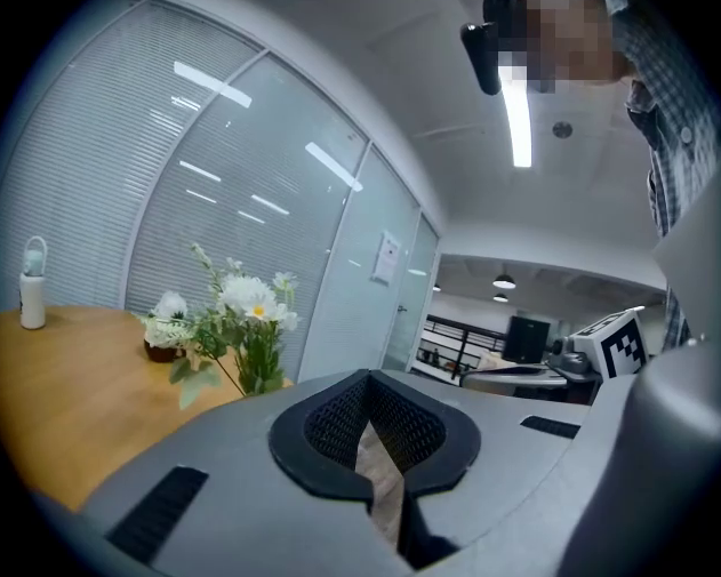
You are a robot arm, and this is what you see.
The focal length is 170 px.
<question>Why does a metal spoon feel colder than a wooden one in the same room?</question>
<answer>Metal conducts heat away from your hand faster than wood does.</answer>
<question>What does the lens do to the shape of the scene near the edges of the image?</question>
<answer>Curves it, like a fisheye lens</answer>
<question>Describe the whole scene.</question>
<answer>This is a wide, curved view of an indoor space that looks like an office, with a dark gripper at the bottom centre. On the left, a bottle and an arrangement of flowers and greenery stand by a wooden table in front of glass partitions with blinds. On the right, someone in a checked shirt is partly visible, and a desk with a dark screen is in the background.</answer>
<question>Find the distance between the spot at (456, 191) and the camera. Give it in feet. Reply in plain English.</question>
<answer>The camera sees the spot at (456, 191) at a depth of 9.1 feet.</answer>
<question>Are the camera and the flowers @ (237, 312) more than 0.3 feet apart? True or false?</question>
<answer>True.</answer>
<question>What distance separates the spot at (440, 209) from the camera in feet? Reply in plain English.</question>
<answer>In this image, the depth of the spot at (440, 209) is roughly 8.2 feet.</answer>
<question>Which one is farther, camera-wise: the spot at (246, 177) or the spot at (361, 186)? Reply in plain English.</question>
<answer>Ranking the spot at (246, 177) and the spot at (361, 186) by depth, the farther comes out as the spot at (361, 186).</answer>
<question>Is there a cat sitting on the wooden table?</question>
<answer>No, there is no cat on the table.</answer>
